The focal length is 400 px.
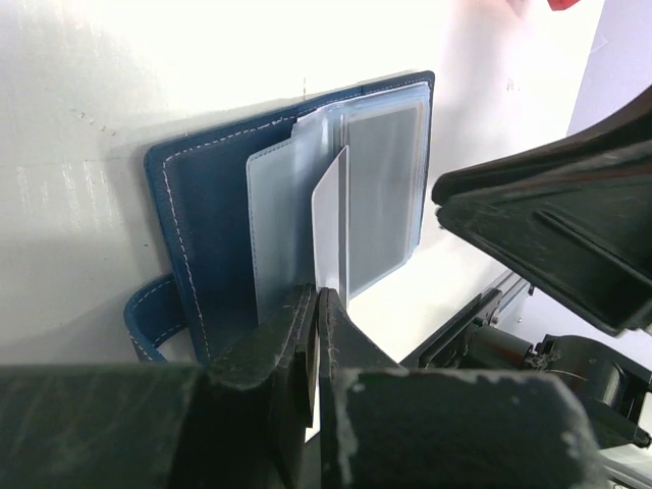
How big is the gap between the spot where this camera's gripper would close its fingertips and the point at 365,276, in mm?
69

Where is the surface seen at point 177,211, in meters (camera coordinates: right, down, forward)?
(-0.049, -0.011, 0.124)

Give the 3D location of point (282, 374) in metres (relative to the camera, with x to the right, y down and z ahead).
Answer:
(-0.009, 0.023, 0.071)

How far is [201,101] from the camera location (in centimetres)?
12.4

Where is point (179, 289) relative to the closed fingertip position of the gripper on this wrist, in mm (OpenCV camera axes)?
(-47, -1, -16)

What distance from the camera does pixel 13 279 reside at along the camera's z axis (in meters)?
0.10

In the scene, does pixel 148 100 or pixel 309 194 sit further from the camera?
pixel 309 194

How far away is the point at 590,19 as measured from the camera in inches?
17.59

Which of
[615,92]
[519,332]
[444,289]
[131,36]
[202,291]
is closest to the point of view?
[131,36]

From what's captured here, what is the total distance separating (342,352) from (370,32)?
14.5 centimetres

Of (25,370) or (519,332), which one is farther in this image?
(519,332)

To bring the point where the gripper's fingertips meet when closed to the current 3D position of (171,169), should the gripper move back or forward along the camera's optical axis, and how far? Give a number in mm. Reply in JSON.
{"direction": "back", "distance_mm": 31}

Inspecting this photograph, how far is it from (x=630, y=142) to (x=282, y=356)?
0.17 m

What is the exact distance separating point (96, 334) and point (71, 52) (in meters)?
0.08

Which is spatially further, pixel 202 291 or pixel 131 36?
pixel 202 291

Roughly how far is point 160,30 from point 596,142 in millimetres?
175

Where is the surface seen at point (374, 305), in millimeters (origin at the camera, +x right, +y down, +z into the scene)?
(24, 37, 247)

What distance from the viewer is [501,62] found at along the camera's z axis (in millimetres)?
288

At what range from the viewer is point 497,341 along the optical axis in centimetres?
39.3

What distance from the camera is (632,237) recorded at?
146 millimetres

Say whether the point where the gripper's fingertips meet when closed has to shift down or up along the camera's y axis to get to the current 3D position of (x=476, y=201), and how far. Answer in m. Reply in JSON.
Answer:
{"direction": "up", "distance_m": 0.034}

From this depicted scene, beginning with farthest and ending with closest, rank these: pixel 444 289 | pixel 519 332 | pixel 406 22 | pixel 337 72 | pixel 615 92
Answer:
1. pixel 519 332
2. pixel 615 92
3. pixel 444 289
4. pixel 406 22
5. pixel 337 72

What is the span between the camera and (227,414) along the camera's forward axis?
4.1 cm

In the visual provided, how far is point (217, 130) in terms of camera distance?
0.13 meters

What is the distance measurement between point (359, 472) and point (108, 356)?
0.12m

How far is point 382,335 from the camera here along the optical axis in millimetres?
269

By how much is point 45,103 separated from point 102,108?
0.041 feet
